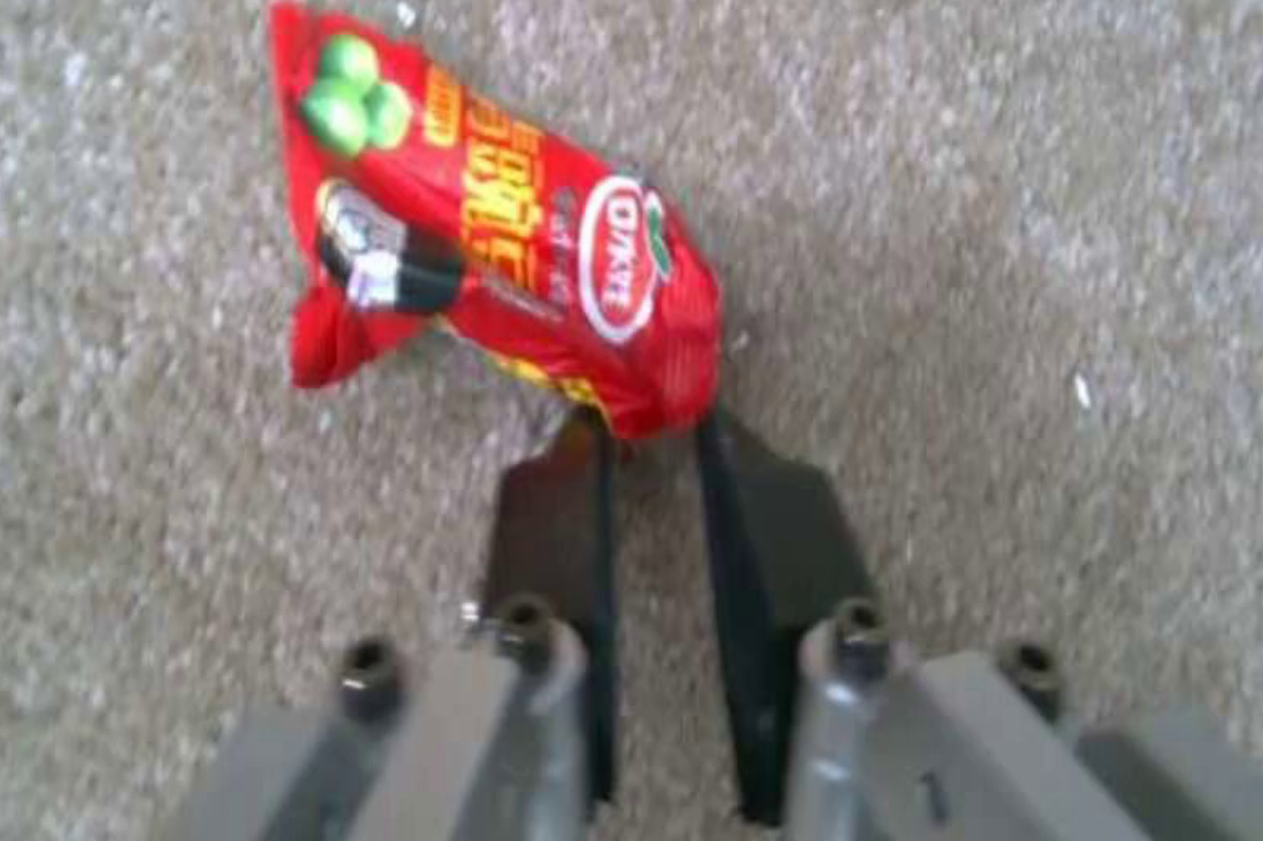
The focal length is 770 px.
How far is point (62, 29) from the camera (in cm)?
11.7
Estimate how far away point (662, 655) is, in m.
0.124
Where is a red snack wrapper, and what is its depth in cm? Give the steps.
Pixel: (441, 209)
Endpoints: (289, 192), (701, 257)
Span in pixels = sqrt((701 - 289)^2 + (257 - 192)^2) = 417 px
True span: about 5.6 cm
Distance = focal length * true span / span in pixels = 770 * 5.6 / 417 = 10.3 cm
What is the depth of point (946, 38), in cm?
12.6
